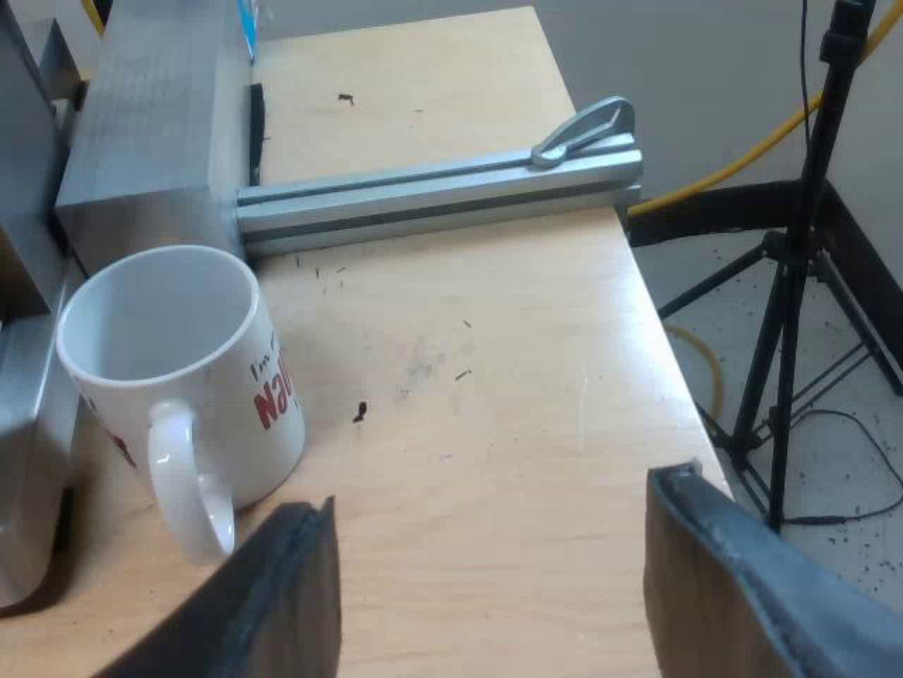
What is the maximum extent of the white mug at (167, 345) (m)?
About 0.121 m, I think.
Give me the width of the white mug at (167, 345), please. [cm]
Just about 7.6 cm.
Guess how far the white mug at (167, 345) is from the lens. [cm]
The white mug at (167, 345) sits about 40.6 cm away.
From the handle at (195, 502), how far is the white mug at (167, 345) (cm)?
Approximately 11.0 cm.
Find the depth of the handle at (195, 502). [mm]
I'd say 322 mm.
